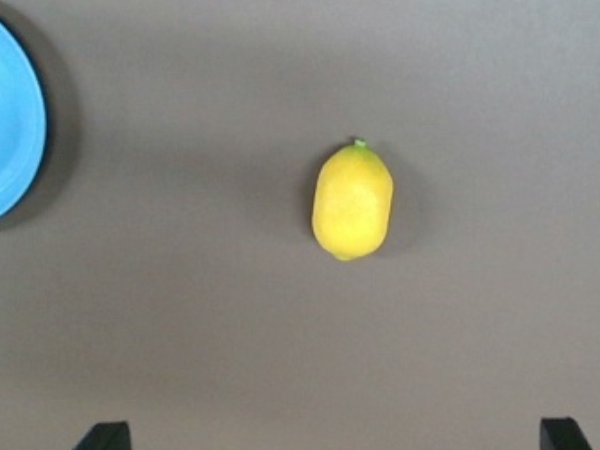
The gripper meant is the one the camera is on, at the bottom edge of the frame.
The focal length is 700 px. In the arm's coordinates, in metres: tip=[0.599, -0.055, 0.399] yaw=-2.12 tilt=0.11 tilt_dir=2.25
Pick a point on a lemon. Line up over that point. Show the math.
Lemon: at (353, 183)
Where the gripper would land: (383, 143)
Gap right in the picture ≈ -0.021 m
Gap up in the picture ≈ -0.020 m
Picture right, in the arm's axes = (cos(yaw), sin(yaw)) = (cos(-2.12), sin(-2.12)) = (-0.522, -0.853)
Picture up, in the arm's axes = (-sin(yaw), cos(yaw)) = (0.853, -0.522)
Move = gap right × picture right + gap up × picture up = -0.021 × (-0.522, -0.853) + (-0.020) × (0.853, -0.522) = (-0.006, 0.028) m
Goal = tip + move = (0.599, -0.055) + (-0.006, 0.028) = (0.593, -0.027) m
Length of the move = √((-0.006)² + 0.028²) = 0.029 m
Lined up to begin with (within 0.02 m)? 0.029 ≥ 0.02, so no
